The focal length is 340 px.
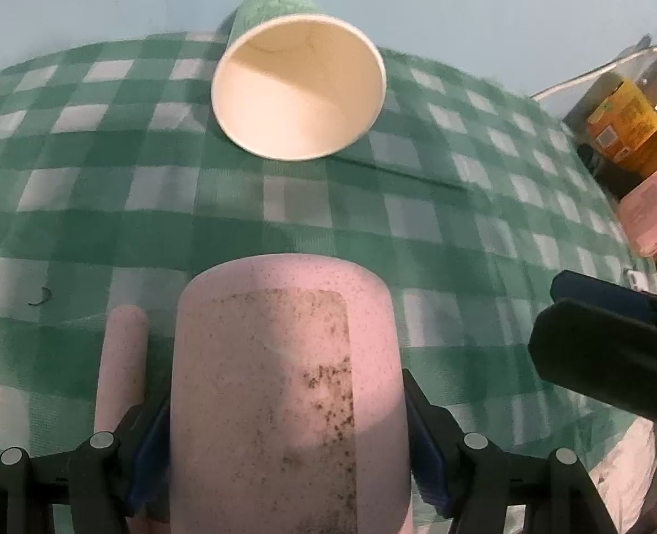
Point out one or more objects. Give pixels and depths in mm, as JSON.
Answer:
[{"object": "checked worktop", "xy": [80, 220], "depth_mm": 132}, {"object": "pink cup", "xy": [289, 425], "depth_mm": 62}]

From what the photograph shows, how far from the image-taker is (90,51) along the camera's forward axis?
18.6 cm

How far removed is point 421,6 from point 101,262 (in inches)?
12.97

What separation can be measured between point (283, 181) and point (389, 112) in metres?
0.118

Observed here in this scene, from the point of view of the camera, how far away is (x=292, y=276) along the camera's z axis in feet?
0.252

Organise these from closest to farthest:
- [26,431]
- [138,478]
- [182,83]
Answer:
[138,478]
[26,431]
[182,83]

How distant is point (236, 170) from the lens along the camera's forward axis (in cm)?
17.2

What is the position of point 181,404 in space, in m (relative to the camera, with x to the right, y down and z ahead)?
(-0.034, 0.032, 0.070)

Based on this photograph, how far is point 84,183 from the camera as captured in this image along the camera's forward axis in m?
0.141

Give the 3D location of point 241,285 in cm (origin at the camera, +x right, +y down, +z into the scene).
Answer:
(-2.0, 0.4, 7.5)

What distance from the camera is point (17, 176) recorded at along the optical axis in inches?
5.07

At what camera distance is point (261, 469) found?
0.057 m

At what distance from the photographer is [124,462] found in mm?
58

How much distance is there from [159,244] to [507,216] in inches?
9.13

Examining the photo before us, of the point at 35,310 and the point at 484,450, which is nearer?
the point at 484,450

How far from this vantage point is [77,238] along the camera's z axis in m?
0.129

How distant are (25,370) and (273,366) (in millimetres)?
123

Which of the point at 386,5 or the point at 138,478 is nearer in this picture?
the point at 138,478
